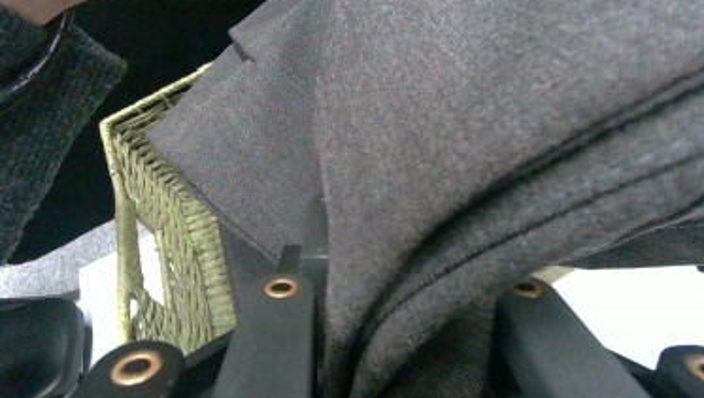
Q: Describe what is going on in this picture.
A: A grey piece of fabric hangs close to the camera, between the dark jaws of a gripper. Behind it on the left is a woven basket, and part of a person's arm in a dark knitted sleeve shows at the upper left.
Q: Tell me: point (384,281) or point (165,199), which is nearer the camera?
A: Between point (384,281) and point (165,199), the one that comes first in depth is point (384,281).
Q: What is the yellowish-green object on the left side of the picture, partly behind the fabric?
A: It is a woven basket.
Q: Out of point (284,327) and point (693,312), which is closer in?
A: Weighing point (284,327) against point (693,312) for camera distance, the nearer is point (284,327).
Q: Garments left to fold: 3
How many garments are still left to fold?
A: There are 3 garments left to fold.
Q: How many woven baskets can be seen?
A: One basket.
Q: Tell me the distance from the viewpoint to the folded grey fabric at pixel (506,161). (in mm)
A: The distance from the camera to the folded grey fabric at pixel (506,161) is 55 mm.
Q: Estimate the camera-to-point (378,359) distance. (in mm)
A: The range from the camera to point (378,359) is 61 mm.
